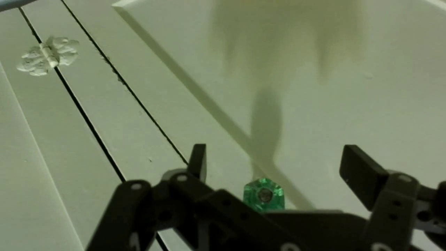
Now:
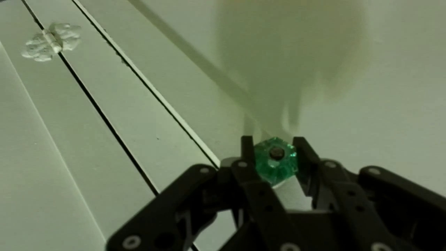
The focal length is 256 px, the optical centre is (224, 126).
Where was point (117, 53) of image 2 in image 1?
[114, 71]
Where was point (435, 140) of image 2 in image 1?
[423, 173]
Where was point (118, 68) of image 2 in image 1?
[114, 86]
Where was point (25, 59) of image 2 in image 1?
[20, 73]
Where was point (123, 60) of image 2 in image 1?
[119, 78]
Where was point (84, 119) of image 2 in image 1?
[76, 137]
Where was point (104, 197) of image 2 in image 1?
[92, 220]
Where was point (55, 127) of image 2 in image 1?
[46, 144]
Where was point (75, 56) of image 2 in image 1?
[71, 72]
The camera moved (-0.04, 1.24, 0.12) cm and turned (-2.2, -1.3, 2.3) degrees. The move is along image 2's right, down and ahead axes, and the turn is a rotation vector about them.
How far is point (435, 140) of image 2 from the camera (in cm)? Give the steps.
Same point in image 1: (423, 173)
Lens distortion: small
With the camera's turn undone = (423, 173) rotated by (2.2, 1.3, -2.3) degrees = (433, 155)
Disparity in y = 155 - 140 = 15 px
Pixels from centre = 155 - 126 = 29 px
Depth = (focal length * move down - pixels from centre * move ahead) / disparity = (256 * 1.24 - 29 * 0.12) / 15 = (317.44 - 3.48) / 15 = 313.96 / 15 = 20.9 cm
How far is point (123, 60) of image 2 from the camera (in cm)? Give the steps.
Same point in image 1: (119, 78)
Lens distortion: small
With the camera's turn undone = (119, 78) rotated by (2.2, 1.3, -2.3) degrees = (123, 72)
Disparity in y = 72 - 60 = 12 px
Pixels from centre = 72 - 126 = -54 px
Depth = (focal length * move down - pixels from centre * move ahead) / disparity = (256 * 1.24 - (-54) * 0.12) / 12 = (317.44 - (-6.48)) / 12 = 323.92 / 12 = 27.0 cm
